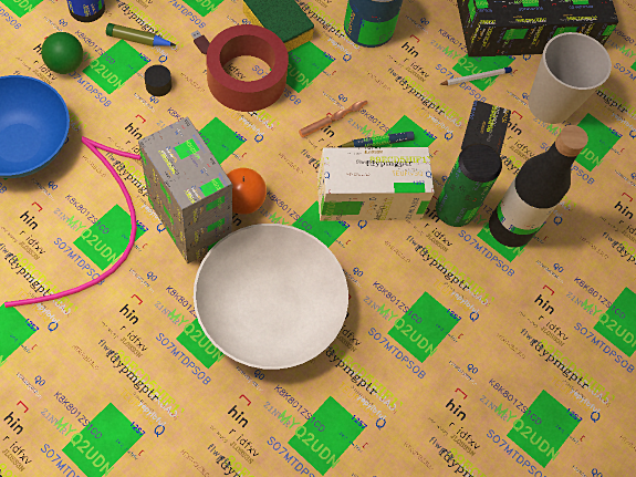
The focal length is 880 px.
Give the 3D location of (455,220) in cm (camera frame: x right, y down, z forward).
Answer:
(17.7, -2.3, 115.6)

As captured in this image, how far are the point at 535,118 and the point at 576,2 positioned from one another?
0.564 feet

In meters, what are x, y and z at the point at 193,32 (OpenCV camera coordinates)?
(-0.179, -0.295, 1.257)

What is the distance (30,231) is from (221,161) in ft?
0.875

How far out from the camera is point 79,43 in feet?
3.901

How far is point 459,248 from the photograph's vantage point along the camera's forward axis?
3.818ft

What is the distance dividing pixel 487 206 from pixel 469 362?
0.722 feet

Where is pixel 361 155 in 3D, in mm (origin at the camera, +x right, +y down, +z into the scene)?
(54, -104, 1115)

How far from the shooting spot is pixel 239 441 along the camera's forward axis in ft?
3.389

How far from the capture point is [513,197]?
42.70 inches

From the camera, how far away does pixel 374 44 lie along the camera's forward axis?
127.1 centimetres

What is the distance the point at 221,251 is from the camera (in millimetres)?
1089

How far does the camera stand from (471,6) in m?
1.262

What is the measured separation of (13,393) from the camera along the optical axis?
102.9 cm

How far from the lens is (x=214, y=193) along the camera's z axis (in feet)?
3.236

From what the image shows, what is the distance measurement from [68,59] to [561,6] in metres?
0.686
